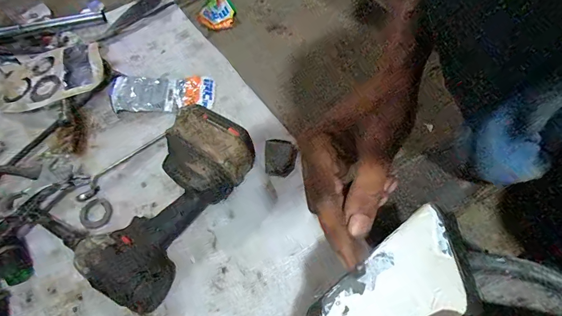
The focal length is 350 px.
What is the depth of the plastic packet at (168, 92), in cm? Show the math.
Endpoints: (108, 94), (215, 92)
Real size ≈ 18.8 cm
Apparent size = √((215 - 108)² + (94 - 92)²) = 107 px
Depth = focal length × real size / apparent size = 350 × 18.8 / 107 = 61.5 cm
